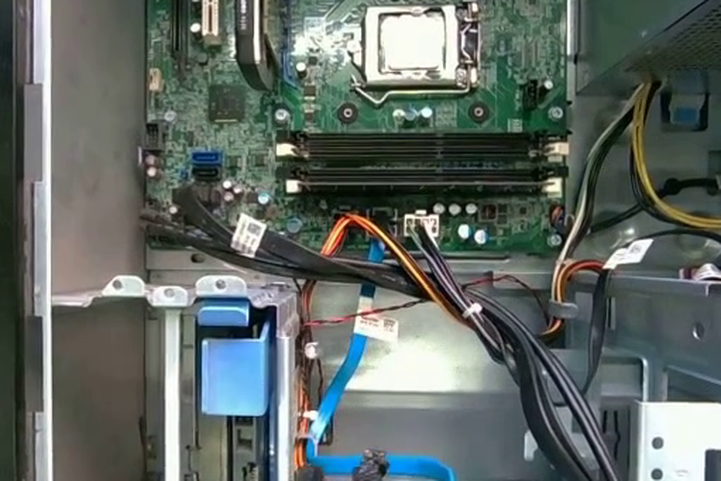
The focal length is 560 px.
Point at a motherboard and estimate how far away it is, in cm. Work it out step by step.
Pixel: (368, 69)
Edges: (147, 87), (566, 90)
Size in the image = sqrt((566 - 147)^2 + (90 - 87)^2) = 419 px
Real size: about 24.0 cm
Distance = focal length * real size / size in the image = 560 * 24.0 / 419 = 32.1 cm
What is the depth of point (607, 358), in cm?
31.9
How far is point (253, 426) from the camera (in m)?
0.195
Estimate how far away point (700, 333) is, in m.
0.198
